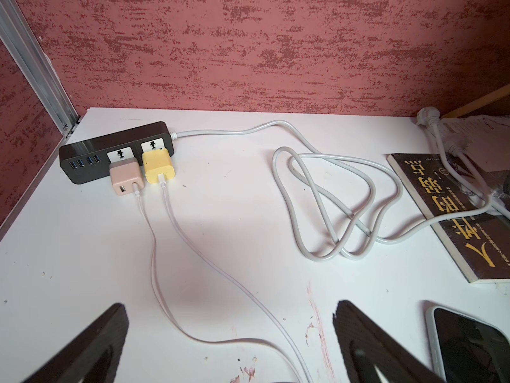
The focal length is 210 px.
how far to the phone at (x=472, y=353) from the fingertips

about 0.288 m

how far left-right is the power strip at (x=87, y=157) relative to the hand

left 0.207 m

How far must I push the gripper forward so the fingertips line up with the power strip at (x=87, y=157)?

about 0.234 m

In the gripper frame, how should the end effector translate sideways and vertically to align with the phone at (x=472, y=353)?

right 0.242 m; down 0.145 m

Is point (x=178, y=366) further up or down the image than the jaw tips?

down

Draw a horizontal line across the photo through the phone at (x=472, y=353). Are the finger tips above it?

yes

